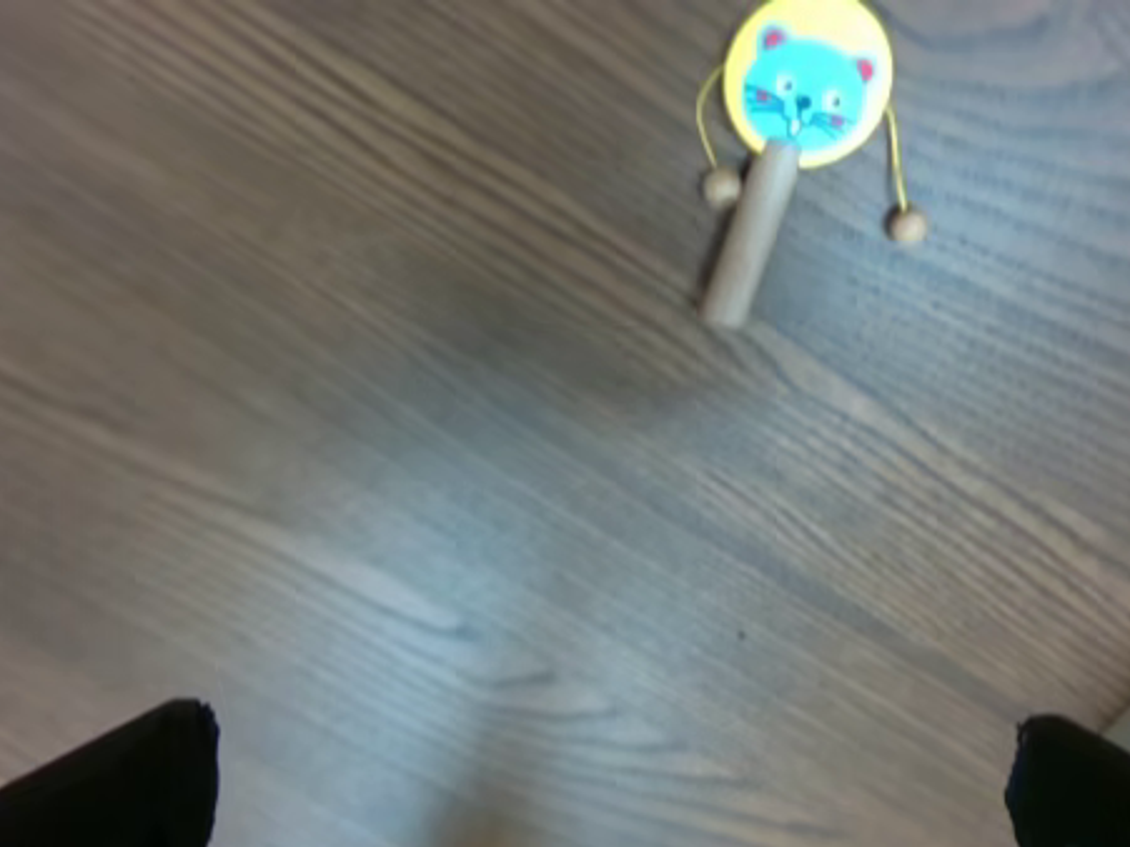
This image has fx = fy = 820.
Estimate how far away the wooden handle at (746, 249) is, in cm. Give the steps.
True span ≈ 5.8 cm
Endpoints: (718, 327), (785, 143)
Apparent span = √((785 − 718)² + (327 − 143)²) = 196 px
Distance from the camera = focal length × true span / apparent span = 820 × 5.8 / 196 = 24.3 cm
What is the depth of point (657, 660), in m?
0.32
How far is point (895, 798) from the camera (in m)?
0.34
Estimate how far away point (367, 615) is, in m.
0.33
